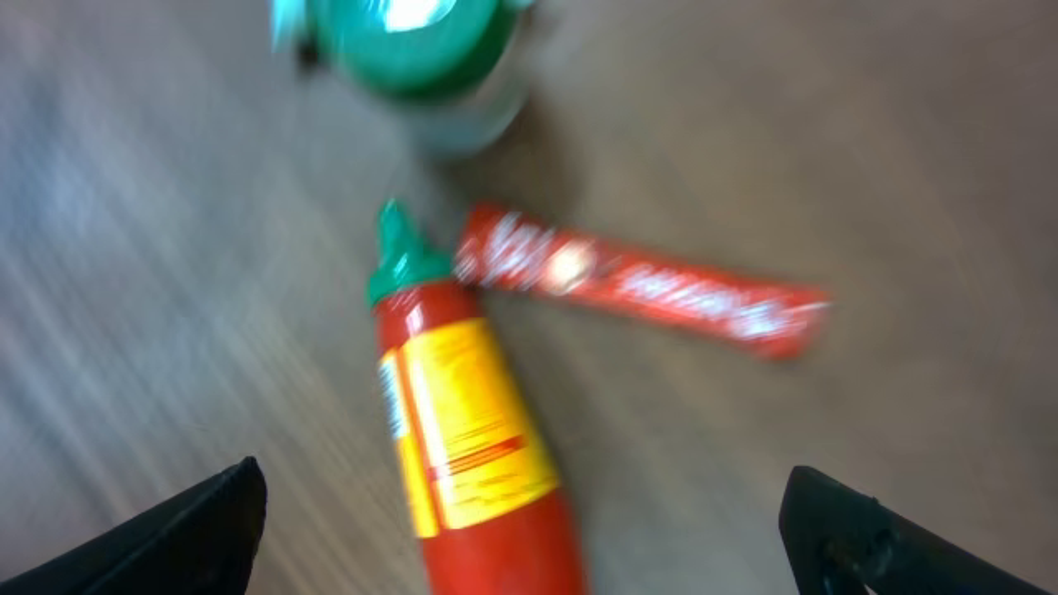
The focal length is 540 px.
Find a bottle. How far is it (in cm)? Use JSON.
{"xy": [486, 501], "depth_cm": 18.2}
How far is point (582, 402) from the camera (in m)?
0.236
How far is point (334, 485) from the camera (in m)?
0.249
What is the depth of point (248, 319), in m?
0.255
